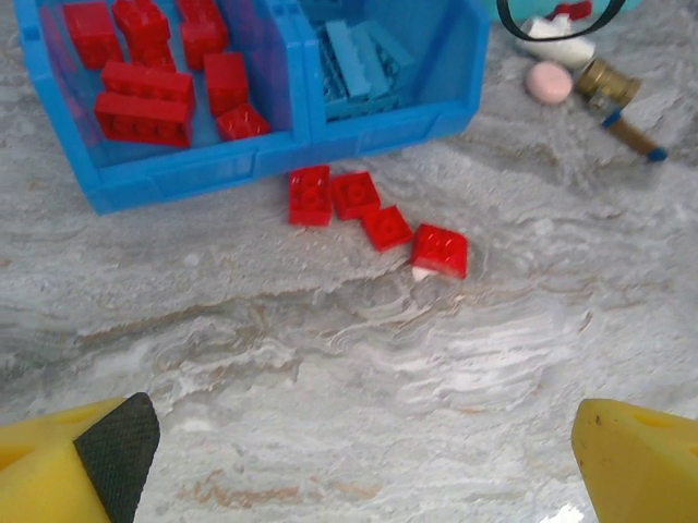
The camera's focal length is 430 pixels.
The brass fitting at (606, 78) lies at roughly 45 cm from the camera.
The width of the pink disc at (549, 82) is 5 cm.
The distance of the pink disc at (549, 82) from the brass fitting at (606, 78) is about 6 cm.
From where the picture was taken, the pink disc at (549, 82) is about 45 cm away.
